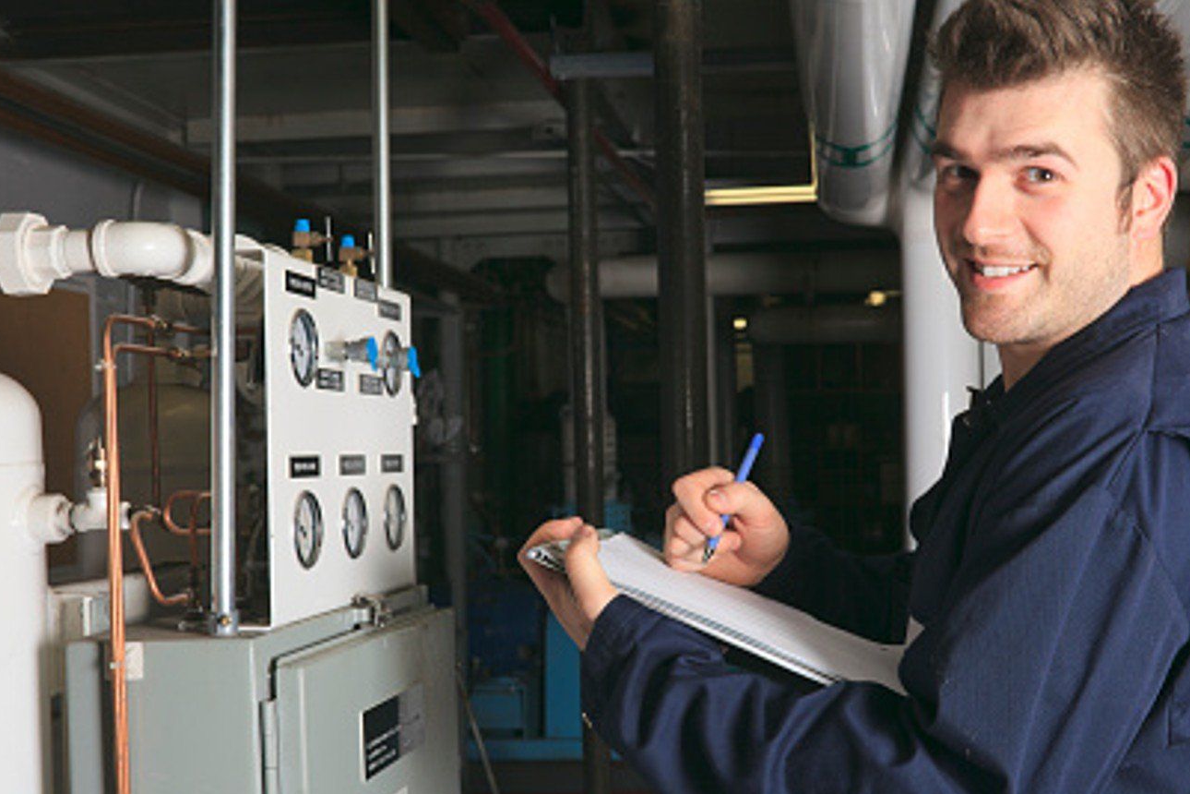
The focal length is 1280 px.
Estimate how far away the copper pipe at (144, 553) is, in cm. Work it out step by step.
Edges: (133, 511), (177, 606)
Real span ~ 14.7 cm
Span in the image = sqrt((177 - 133)**2 + (606 - 511)**2) = 105 px
Distance from the camera = focal length * real span / span in the image = 1280 * 14.7 / 105 = 179.2 cm
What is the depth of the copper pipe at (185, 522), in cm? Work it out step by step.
Edges: (159, 514), (209, 514)
Real span ~ 7.3 cm
Span in the image = 209 - 159 = 50 px
Distance from the camera = focal length * real span / span in the image = 1280 * 7.3 / 50 = 186.9 cm
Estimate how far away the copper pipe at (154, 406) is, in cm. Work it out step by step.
Edges: (154, 324), (152, 507)
Real span ~ 28.9 cm
Span in the image = sqrt((154 - 152)**2 + (507 - 324)**2) = 183 px
Distance from the camera = focal length * real span / span in the image = 1280 * 28.9 / 183 = 202.1 cm
